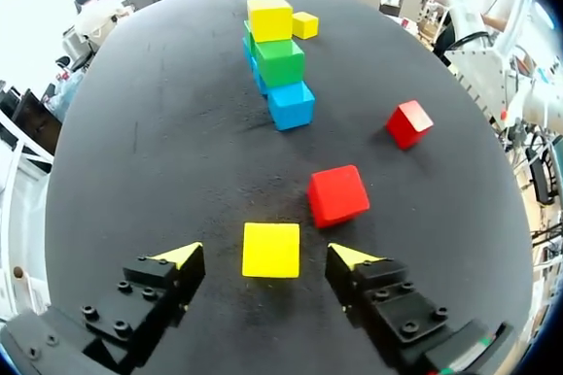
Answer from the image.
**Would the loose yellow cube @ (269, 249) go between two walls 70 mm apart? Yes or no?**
Yes.

